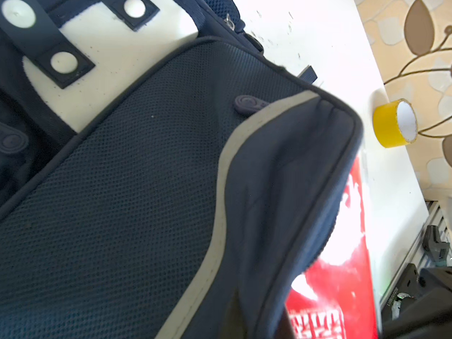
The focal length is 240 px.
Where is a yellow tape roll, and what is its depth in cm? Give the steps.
Pixel: (394, 118)
Endpoints: (389, 103), (400, 145)
Apparent span = sqrt((400 - 389)^2 + (145 - 103)^2) = 43 px
Actual span ≈ 8.4 cm
Depth = focal length * actual span / apparent span = 240 * 8.4 / 43 = 46.9 cm
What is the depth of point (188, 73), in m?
0.158
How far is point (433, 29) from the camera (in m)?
0.509
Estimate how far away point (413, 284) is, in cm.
48.2
